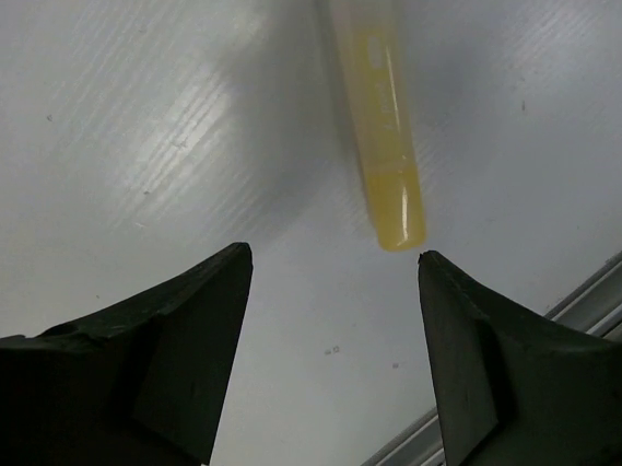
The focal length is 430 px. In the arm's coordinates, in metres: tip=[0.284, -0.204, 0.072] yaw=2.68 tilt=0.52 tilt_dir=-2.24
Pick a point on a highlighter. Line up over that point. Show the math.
Highlighter: at (358, 1)
Where the gripper would land: (323, 195)
Gap right in the picture ≈ 0.015 m
Gap up in the picture ≈ 0.084 m
Picture right, in the arm's axes = (cos(yaw), sin(yaw)) = (cos(2.68), sin(2.68)) = (-0.895, 0.445)
Picture up, in the arm's axes = (-sin(yaw), cos(yaw)) = (-0.445, -0.895)
Move = gap right * picture right + gap up * picture up = 0.015 * (-0.895, 0.445) + 0.084 * (-0.445, -0.895) = (-0.051, -0.069) m
New position = tip + move = (0.284, -0.204) + (-0.051, -0.069) = (0.233, -0.273) m
Distance to move = sqrt((-0.051)^2 + (-0.069)^2) = 0.086 m
Already lined up (within 0.02 m)? 0.086 >= 0.02, so no
